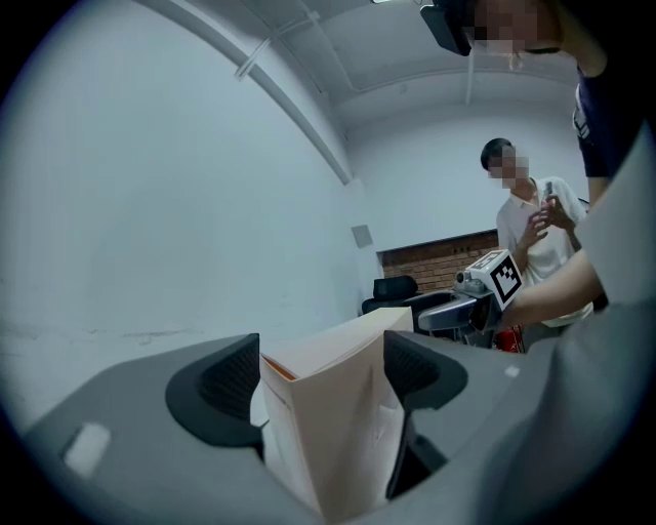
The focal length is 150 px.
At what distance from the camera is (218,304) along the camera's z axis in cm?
31.6

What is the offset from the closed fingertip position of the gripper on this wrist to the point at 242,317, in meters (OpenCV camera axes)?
(-0.226, 0.098, 0.252)

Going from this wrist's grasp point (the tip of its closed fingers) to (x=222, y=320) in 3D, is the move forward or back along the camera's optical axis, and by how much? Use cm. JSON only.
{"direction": "forward", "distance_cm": 20.4}

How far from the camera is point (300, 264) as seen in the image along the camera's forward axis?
25.06 inches

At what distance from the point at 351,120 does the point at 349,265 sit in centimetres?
210.2

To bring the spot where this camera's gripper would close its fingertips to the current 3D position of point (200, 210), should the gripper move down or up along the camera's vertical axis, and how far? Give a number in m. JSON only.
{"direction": "up", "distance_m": 0.171}

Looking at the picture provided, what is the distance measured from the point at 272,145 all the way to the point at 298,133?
1.287ft

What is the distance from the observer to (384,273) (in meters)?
1.578

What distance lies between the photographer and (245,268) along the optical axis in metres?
0.403

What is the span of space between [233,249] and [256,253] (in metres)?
0.079

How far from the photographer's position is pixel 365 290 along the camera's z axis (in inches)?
55.38

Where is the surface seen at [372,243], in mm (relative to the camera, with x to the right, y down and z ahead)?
(455, -156, 1468)

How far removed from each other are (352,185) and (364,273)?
942 mm

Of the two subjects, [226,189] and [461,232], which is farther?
[461,232]

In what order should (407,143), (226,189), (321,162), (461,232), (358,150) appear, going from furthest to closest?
1. (358,150)
2. (407,143)
3. (461,232)
4. (321,162)
5. (226,189)

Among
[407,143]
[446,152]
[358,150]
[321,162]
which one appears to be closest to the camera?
[321,162]

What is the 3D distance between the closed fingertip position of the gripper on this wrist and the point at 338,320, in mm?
796

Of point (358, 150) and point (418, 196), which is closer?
point (418, 196)

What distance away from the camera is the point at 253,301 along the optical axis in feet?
1.329

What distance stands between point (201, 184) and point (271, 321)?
432mm

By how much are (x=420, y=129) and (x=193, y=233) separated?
250.3 centimetres

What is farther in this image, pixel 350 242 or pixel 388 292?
pixel 350 242

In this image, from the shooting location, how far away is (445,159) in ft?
4.269

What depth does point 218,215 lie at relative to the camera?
1.148ft

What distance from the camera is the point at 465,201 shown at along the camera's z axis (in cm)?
118.5

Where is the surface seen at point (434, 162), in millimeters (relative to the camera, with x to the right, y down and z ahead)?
(1207, -1085, 1354)

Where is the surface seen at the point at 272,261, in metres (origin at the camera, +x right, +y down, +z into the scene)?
(-0.178, 0.008, 0.496)
